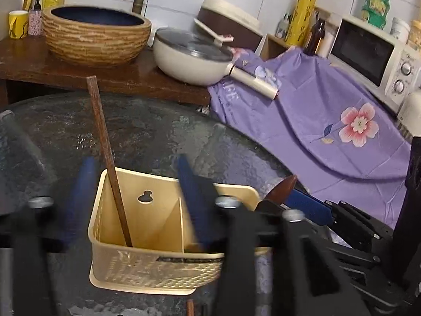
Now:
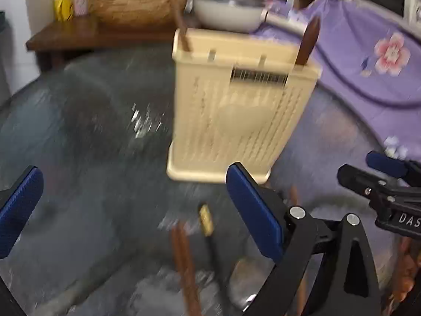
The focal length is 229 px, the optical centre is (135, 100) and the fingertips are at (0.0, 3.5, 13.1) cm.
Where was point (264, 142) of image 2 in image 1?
[190, 279]
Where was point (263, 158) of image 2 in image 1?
[190, 284]
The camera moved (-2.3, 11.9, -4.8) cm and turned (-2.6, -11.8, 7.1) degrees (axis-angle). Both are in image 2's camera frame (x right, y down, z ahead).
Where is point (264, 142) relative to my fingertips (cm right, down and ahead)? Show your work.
Same point in image 1: (190, 279)
Lens distortion: too large to triangulate
Depth by eye ≈ 20.9 cm
Right of the camera ≈ 13.4 cm
Down from the camera ≈ 4.4 cm
Offset = (right, down, depth) - fingertips = (13.4, 4.4, 20.9) - (0.0, 3.5, 13.1) = (13.4, 0.9, 7.8) cm
Between the fingers? no
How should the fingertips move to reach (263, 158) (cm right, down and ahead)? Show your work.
Same point in image 1: (190, 284)
Lens distortion: too large to triangulate
Depth by eye ≈ 22.4 cm
Right of the camera ≈ 14.5 cm
Down from the camera ≈ 6.6 cm
Offset = (right, down, depth) - fingertips = (14.5, 6.6, 22.4) - (0.0, 3.5, 13.1) = (14.5, 3.1, 9.3) cm
Between the fingers? no
